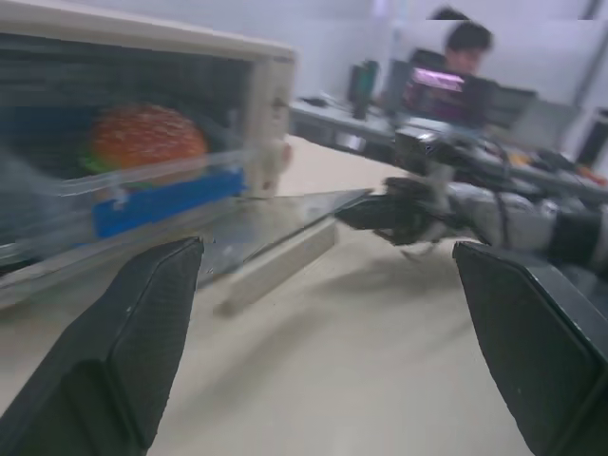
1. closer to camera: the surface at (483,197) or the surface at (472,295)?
Going with the surface at (472,295).
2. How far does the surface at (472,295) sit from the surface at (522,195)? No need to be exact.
approx 327 millimetres
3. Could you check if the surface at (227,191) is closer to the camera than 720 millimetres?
yep
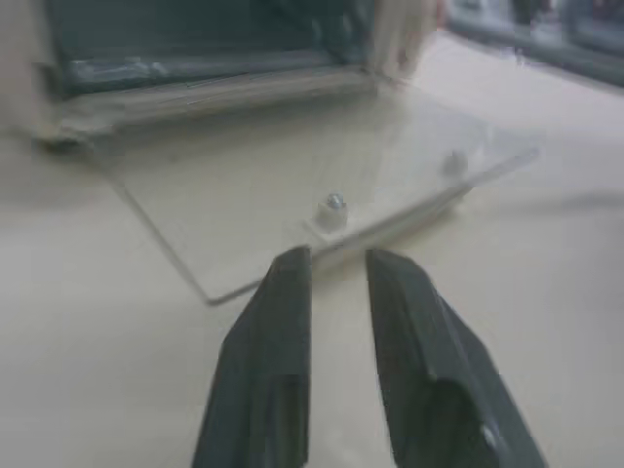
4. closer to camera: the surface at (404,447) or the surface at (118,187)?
Going with the surface at (404,447).
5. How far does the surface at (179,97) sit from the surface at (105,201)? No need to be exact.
approx 75 millimetres
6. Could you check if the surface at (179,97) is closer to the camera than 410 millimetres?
yep
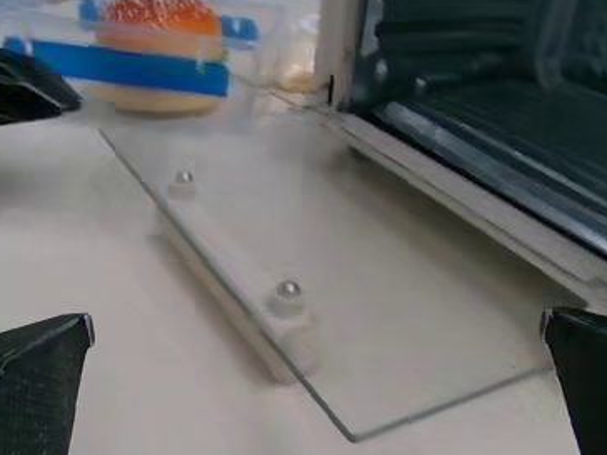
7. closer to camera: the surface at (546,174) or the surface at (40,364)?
Going with the surface at (40,364).
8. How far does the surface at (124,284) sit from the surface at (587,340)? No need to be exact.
approx 246 millimetres
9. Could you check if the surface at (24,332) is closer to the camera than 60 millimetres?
nope
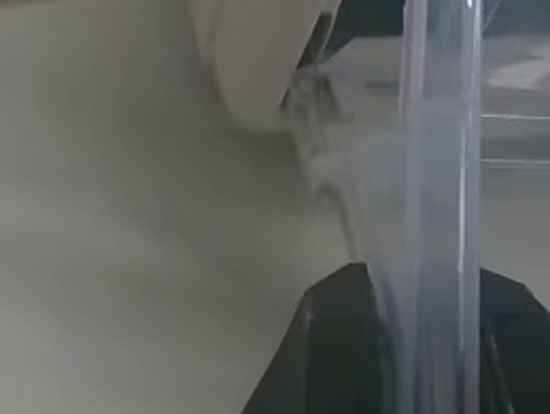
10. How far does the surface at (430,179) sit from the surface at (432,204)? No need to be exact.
approx 3 millimetres
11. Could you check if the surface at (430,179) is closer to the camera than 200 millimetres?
yep
